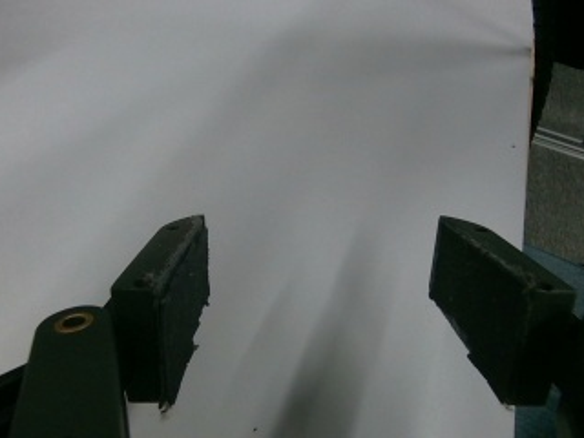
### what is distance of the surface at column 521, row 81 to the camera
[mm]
Depth: 241 millimeters.

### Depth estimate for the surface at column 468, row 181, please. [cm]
It's roughly 19.0 centimeters from the lens.

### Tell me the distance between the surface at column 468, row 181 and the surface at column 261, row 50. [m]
About 0.140 meters, straight-line.

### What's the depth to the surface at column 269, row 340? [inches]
About 5.4 inches.

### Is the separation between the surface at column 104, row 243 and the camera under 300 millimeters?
Yep

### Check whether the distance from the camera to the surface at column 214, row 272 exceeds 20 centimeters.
Nope

